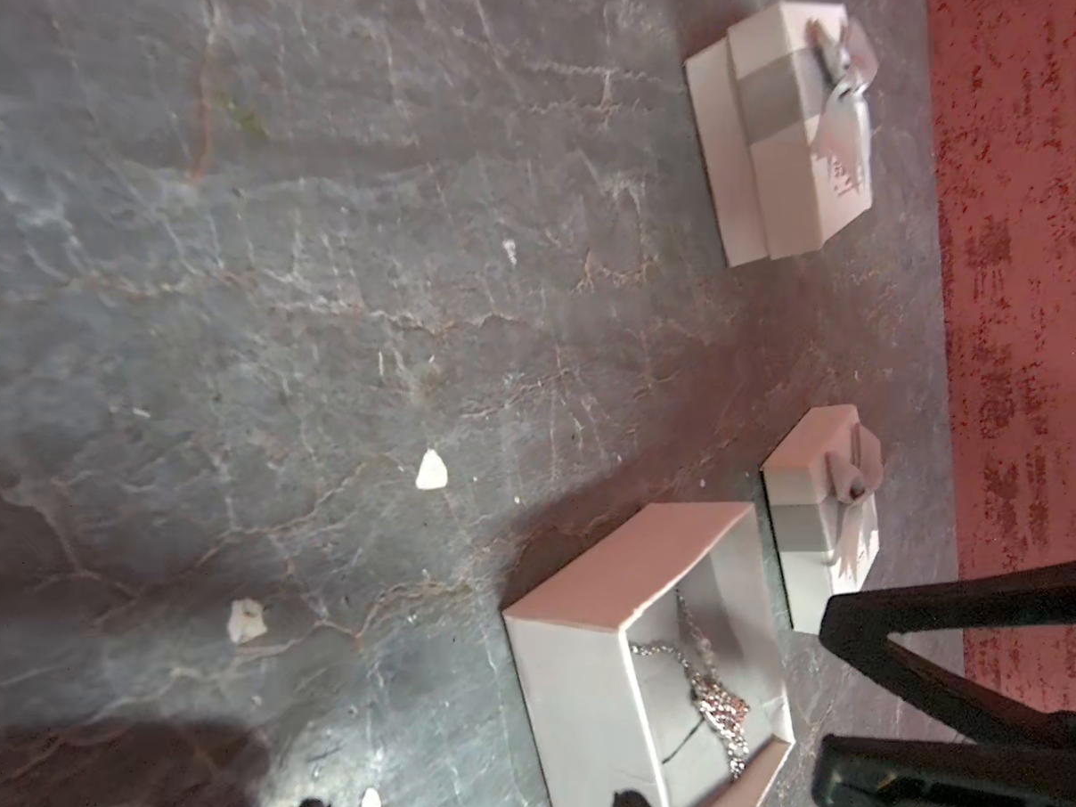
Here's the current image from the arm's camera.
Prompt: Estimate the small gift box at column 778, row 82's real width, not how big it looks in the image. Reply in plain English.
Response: It's about 6.3 centimetres across.

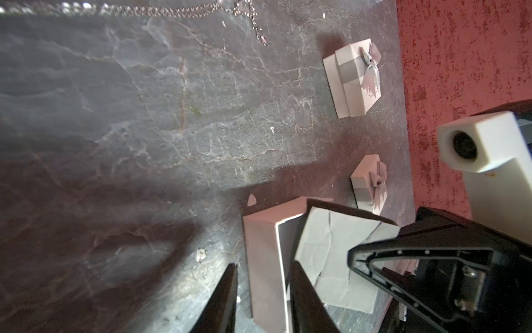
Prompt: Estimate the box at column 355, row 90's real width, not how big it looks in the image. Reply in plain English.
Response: It's about 6.4 centimetres across.

